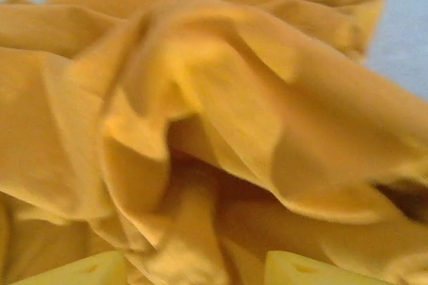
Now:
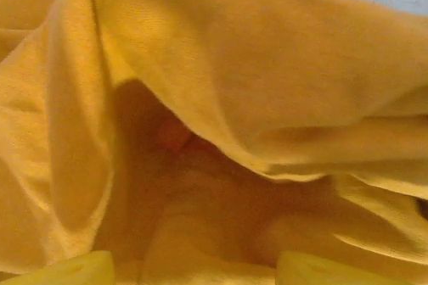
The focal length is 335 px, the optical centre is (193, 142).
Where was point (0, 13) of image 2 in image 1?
out of view
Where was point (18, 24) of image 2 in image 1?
[108, 10]
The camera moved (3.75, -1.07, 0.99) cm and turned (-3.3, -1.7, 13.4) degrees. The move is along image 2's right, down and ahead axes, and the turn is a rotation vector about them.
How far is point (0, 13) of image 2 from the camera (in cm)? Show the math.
Same point in image 1: out of view, so can't triangulate
Depth by eye ≈ 19.4 cm
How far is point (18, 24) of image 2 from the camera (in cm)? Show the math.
Same point in image 1: (108, 10)
Lens distortion: small
With the camera's turn undone = (108, 10) rotated by (3.3, 1.7, -13.4) degrees = (86, 11)
Shift in x = 86 - 18 = 68 px
Pixels from centre = 86 - 193 = -107 px
Depth = (focal length · move right - pixels from centre · move ahead) / shift = (335 · 3.75 - (-107) · 0.99) / 68 = (1256.25 - (-105.93)) / 68 = 1362.18 / 68 = 20.0 cm
